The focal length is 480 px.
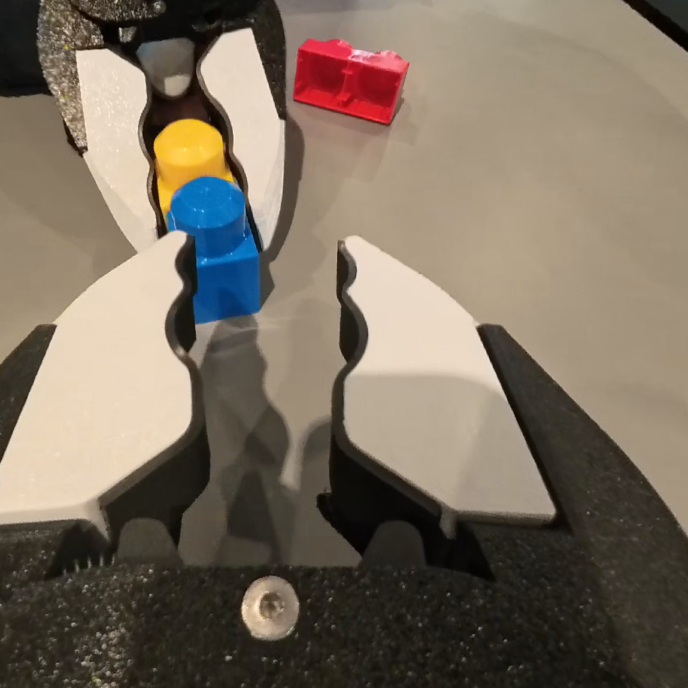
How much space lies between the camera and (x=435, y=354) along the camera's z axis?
0.090 m

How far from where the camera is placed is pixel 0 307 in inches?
7.32

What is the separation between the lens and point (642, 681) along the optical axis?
5.7cm

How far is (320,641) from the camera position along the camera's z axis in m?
0.051

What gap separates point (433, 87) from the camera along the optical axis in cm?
31.3

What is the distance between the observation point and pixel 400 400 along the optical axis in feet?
0.265

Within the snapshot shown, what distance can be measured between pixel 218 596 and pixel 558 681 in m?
0.032

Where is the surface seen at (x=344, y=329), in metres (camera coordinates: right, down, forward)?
(-0.001, -0.004, 0.107)

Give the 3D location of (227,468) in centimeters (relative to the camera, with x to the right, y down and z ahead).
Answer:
(-4.3, 4.2, 17.2)

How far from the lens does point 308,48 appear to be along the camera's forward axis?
26.2cm

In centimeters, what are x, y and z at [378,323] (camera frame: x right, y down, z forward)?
(0.5, -0.5, 9.5)

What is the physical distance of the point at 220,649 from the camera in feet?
0.160

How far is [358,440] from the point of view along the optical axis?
74 millimetres
